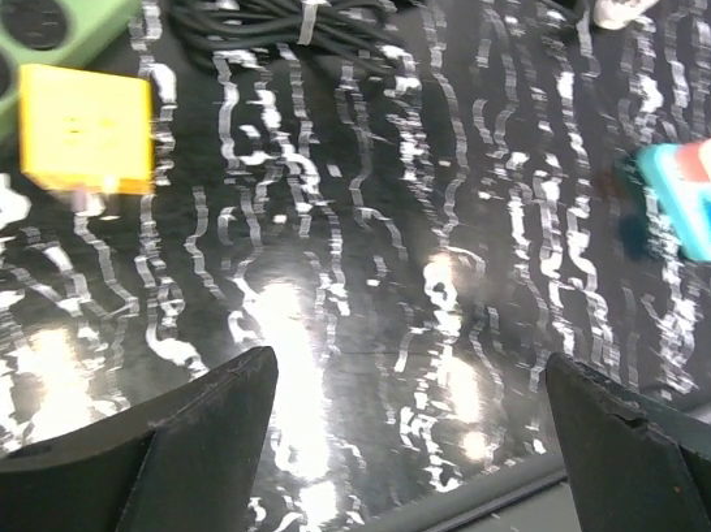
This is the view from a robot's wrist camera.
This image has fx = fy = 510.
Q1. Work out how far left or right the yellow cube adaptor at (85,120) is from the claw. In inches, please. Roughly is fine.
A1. The TCP must translate sideways to align with the yellow cube adaptor at (85,120), by 7 in left.

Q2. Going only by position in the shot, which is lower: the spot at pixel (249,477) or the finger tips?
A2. The spot at pixel (249,477) is lower in the shot.

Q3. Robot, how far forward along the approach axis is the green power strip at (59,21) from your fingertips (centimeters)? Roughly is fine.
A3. Only counting the approach direction, the green power strip at (59,21) is forward of the fingertip plane by 23 cm.

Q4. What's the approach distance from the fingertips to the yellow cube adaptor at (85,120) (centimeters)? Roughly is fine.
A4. The remaining forward travel before the fingers are even with the yellow cube adaptor at (85,120) is 17 cm.

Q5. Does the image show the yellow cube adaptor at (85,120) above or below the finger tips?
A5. The yellow cube adaptor at (85,120) appears above the finger tips in the image.

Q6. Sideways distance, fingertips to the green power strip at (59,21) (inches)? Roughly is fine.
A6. The side offset from the fingertips to the green power strip at (59,21) works out to 8 in left.

